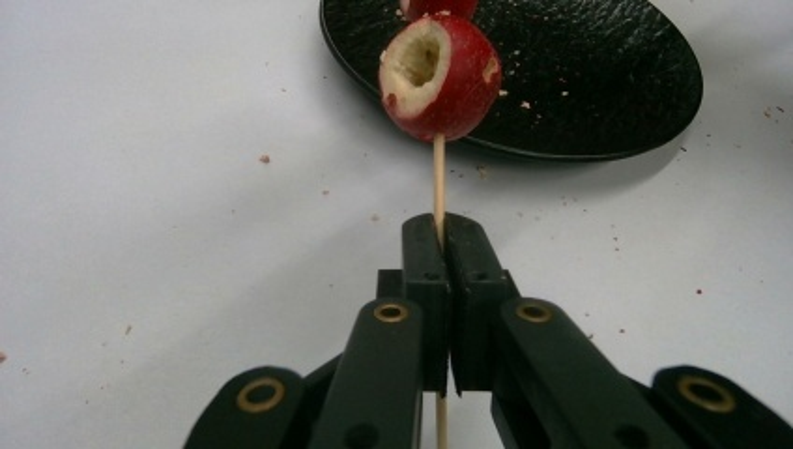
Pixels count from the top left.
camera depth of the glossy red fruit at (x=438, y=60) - 0.089m
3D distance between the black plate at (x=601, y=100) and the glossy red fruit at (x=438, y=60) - 0.157m
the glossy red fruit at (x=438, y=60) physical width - 0.028m
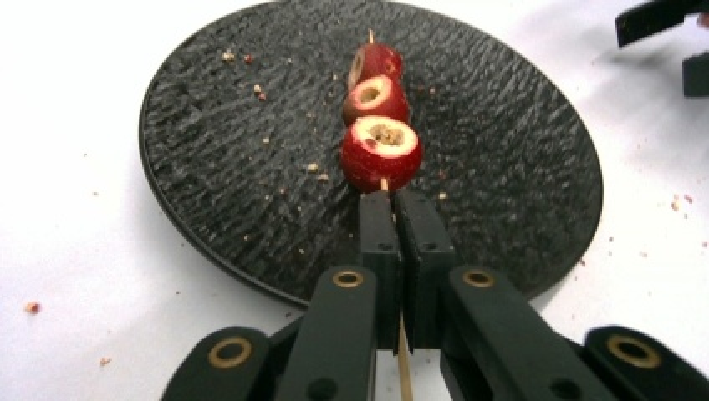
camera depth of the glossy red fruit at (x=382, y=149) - 0.117m
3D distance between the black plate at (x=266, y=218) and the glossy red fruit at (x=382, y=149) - 0.050m
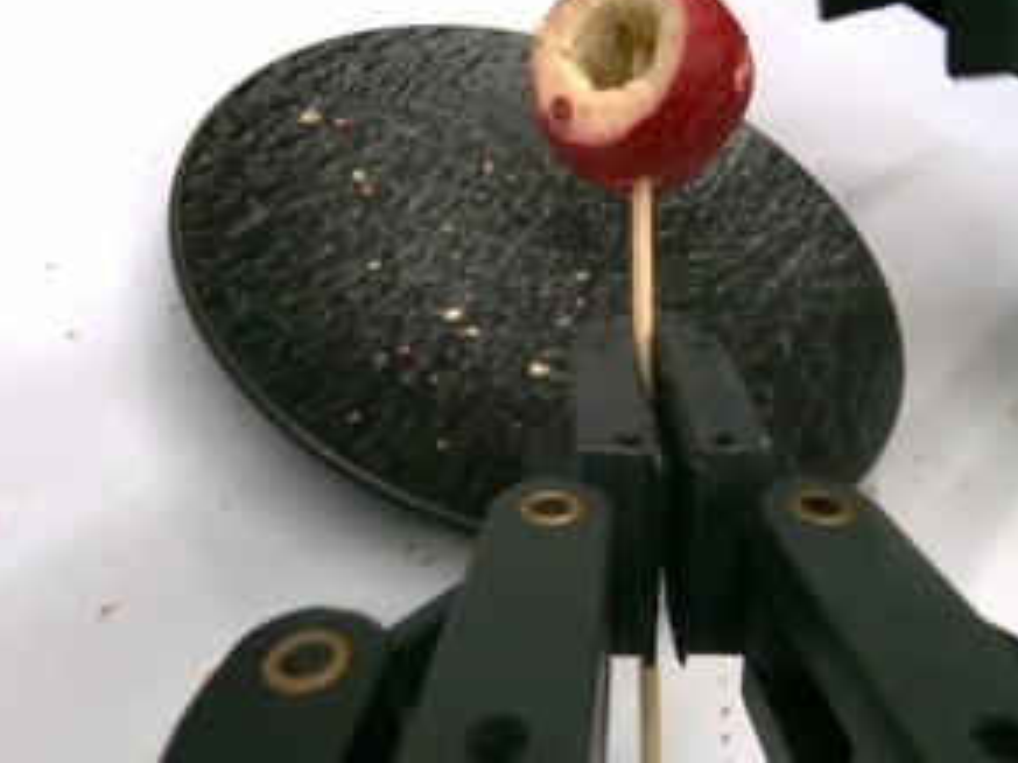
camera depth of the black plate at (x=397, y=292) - 0.199m
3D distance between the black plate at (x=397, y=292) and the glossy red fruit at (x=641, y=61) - 0.119m
